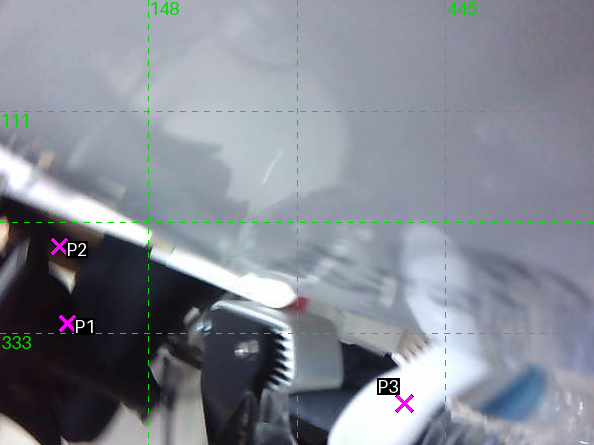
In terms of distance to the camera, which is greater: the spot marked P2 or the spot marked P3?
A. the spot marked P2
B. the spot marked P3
A
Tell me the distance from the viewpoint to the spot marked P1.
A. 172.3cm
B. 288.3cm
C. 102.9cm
C
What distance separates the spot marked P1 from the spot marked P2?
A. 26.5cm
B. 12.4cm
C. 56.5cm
A
